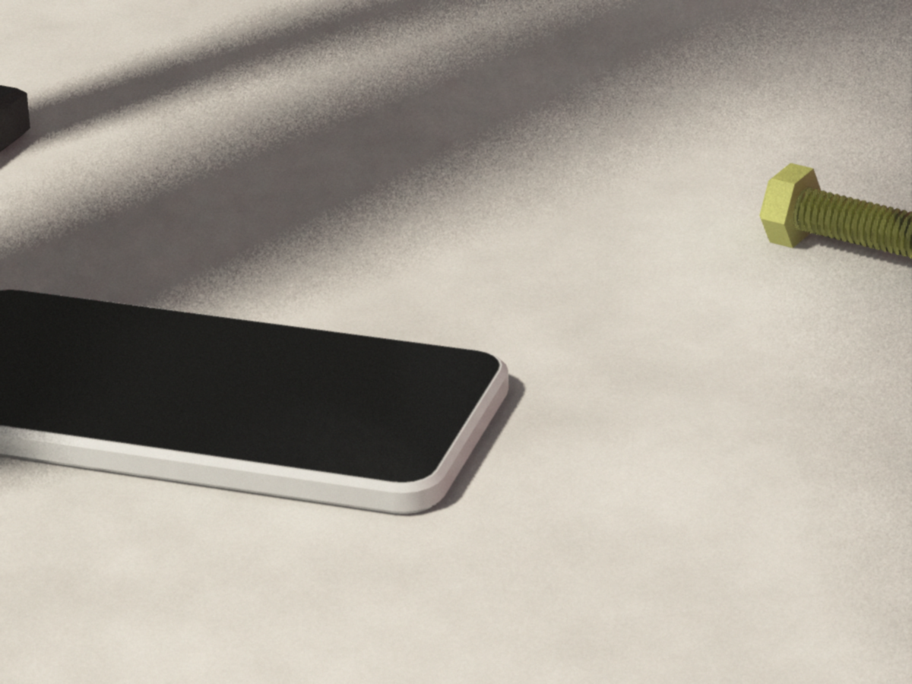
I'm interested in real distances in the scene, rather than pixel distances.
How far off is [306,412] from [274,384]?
0.016 metres

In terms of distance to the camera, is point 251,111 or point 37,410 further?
point 251,111

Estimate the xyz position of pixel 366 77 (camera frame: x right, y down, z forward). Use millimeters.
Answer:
(-26, -77, 986)

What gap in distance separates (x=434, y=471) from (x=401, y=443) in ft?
0.049

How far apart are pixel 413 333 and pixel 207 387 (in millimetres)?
64

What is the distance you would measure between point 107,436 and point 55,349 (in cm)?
4.7

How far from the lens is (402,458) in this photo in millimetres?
777

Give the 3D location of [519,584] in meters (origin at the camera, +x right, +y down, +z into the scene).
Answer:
(0.014, 0.053, 0.744)

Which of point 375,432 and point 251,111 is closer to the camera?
point 375,432

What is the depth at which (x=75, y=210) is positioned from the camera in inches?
35.97

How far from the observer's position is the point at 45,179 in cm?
93.1

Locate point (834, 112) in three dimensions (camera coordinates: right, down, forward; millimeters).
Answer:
(107, -65, 957)

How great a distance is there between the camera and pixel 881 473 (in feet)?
2.566

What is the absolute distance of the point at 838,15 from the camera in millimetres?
1019

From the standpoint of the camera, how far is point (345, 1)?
1037 mm

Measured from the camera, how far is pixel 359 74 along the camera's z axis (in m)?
0.989

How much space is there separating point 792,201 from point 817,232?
11mm

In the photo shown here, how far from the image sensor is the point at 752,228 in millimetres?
895

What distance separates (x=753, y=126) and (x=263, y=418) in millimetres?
217

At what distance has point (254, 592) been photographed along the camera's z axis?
2.440ft

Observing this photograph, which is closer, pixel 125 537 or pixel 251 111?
pixel 125 537
